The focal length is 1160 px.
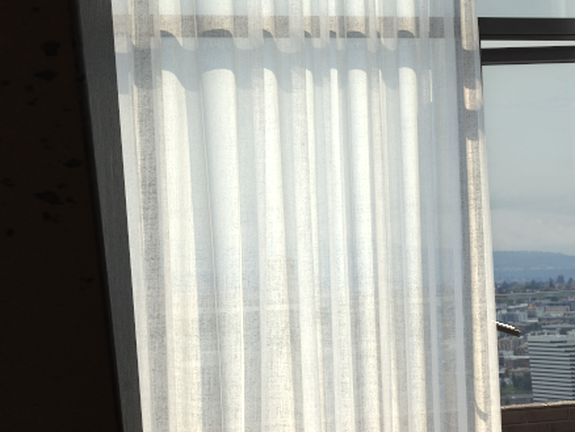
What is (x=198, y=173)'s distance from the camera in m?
3.94

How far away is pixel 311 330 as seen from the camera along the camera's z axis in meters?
3.96

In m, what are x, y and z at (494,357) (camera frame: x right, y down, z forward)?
(0.73, 0.50, 4.04)

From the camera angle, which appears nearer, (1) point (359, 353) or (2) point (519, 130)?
(1) point (359, 353)

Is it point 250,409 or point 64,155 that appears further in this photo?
point 250,409

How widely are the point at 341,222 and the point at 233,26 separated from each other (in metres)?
0.77

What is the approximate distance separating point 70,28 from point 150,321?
3.65 m

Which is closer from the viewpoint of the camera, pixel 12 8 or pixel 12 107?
pixel 12 8

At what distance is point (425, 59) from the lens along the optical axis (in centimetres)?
406

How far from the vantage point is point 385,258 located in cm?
400

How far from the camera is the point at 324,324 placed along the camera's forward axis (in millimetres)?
4011

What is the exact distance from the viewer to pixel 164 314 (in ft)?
13.0

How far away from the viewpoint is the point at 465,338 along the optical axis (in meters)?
4.17

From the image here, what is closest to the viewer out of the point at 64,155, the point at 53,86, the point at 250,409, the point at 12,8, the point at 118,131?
the point at 12,8

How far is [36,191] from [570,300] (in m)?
4.34

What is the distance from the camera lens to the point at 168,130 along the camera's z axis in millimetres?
4072

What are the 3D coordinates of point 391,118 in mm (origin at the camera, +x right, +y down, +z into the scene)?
(361, -335, 4036)

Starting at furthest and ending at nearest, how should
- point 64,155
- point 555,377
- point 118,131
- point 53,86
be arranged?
point 555,377 → point 118,131 → point 64,155 → point 53,86

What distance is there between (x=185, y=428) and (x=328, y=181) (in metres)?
0.97

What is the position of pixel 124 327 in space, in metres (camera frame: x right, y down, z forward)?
(-0.09, 0.06, 0.62)

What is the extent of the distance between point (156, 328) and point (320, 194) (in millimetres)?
713

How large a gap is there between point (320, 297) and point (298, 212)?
0.31 meters

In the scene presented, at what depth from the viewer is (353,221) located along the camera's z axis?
4.12 m
